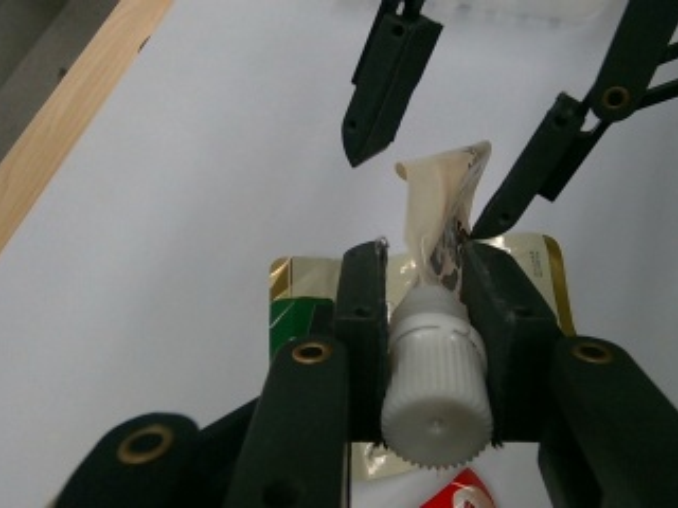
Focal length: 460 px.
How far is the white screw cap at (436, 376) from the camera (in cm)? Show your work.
Real size ≈ 1.6 cm
Edge pixels: (393, 376), (484, 376)
Size in the image = 484 − 393 = 91 px
Depth = focal length × real size ÷ size in the image = 460 × 1.6 ÷ 91 = 8.1 cm
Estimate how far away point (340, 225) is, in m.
0.311
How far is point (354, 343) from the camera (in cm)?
7.9
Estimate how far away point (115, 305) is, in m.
0.315
